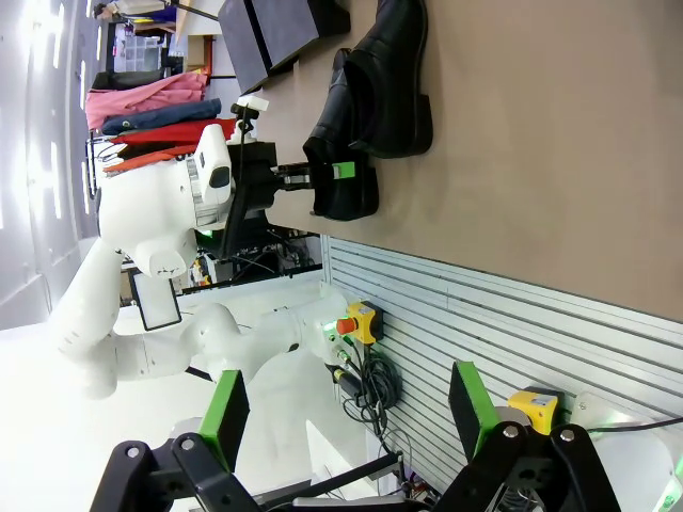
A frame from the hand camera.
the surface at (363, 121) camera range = 446 millimeters
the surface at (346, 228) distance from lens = 701 millimeters
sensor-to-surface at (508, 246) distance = 391 millimeters
